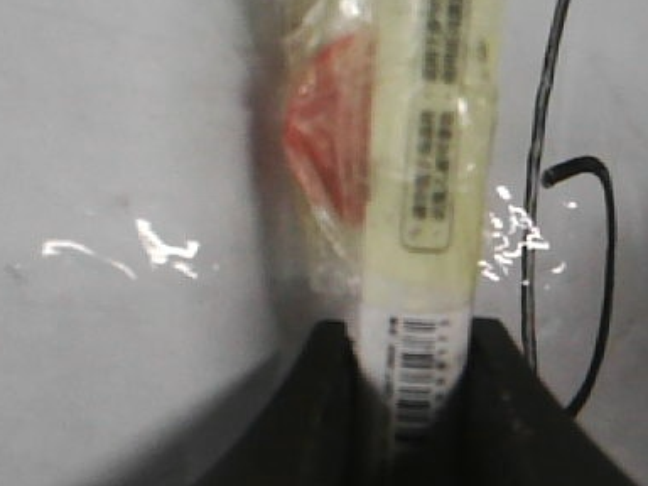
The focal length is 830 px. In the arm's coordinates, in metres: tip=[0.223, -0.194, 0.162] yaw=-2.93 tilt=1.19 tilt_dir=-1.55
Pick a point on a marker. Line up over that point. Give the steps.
Marker: at (434, 162)
Where the gripper would land: (406, 381)
Gap right in the picture ≈ -0.012 m (measured in the arm's xy plane; from this camera angle, the point appears right of the landing spot)
Gap up in the picture ≈ 0.010 m
Picture right, in the arm's axes = (cos(yaw), sin(yaw)) = (cos(-2.93), sin(-2.93)) = (-0.978, -0.210)
Picture up, in the arm's axes = (-sin(yaw), cos(yaw)) = (0.210, -0.978)
Move = gap right × picture right + gap up × picture up = -0.012 × (-0.978, -0.210) + 0.010 × (0.210, -0.978) = (0.014, -0.007) m
New position = tip + move = (0.223, -0.194) + (0.014, -0.007) = (0.237, -0.201) m
Length of the move = √(0.014² + (-0.007)²) = 0.016 m
Lined up already (within 0.02 m)? 0.016 < 0.02, so yes
